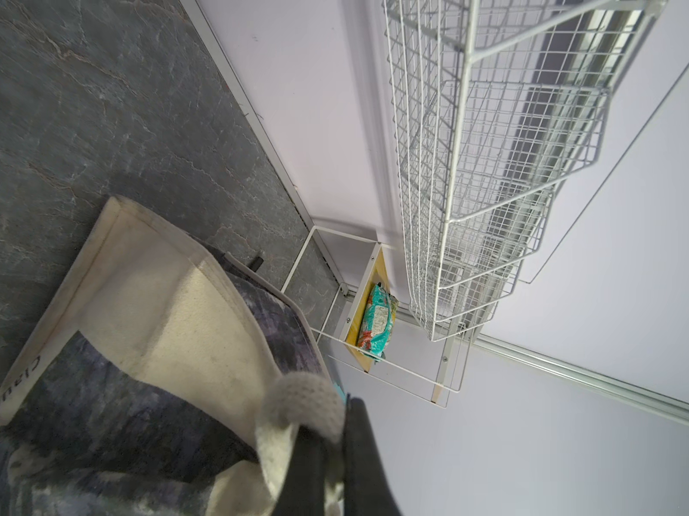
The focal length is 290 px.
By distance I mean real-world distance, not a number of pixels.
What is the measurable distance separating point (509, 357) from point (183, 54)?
3.184 ft

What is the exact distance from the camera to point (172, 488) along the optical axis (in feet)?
0.518

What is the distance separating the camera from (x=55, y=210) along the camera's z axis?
9.37 inches

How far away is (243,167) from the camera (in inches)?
16.79

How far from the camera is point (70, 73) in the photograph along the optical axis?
0.227 m

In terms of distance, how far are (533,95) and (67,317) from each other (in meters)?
0.444

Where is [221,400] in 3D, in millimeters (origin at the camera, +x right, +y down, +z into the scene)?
(-77, 83, 178)

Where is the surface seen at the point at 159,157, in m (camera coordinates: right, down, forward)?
(-0.206, -0.104, 0.309)

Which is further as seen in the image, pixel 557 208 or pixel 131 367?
pixel 557 208

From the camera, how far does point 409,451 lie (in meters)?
0.832

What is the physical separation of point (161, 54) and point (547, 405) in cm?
105.4

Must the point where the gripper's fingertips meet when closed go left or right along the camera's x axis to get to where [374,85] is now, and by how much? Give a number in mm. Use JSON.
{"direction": "right", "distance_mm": 41}

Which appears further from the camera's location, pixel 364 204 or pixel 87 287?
pixel 364 204

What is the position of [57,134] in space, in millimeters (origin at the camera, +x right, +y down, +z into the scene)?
(-241, -97, 228)

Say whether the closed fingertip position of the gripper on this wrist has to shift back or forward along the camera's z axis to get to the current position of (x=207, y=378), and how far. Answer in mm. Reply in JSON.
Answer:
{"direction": "forward", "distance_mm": 84}

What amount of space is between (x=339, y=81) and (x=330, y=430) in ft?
1.201

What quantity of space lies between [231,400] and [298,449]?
0.420 feet

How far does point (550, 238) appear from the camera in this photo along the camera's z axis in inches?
17.47

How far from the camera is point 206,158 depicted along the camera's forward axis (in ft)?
1.192

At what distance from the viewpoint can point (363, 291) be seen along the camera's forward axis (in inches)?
22.14

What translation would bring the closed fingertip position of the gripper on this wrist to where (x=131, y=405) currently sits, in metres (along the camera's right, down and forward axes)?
(-0.125, 0.035, 0.078)

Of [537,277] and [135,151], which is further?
[537,277]

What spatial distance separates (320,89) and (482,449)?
893 mm

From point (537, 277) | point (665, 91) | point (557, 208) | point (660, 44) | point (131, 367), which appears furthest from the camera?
point (537, 277)

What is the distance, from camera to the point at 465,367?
0.857 m

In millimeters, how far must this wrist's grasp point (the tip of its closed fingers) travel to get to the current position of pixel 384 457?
893

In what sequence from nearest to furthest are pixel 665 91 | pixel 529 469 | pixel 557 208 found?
pixel 665 91, pixel 557 208, pixel 529 469
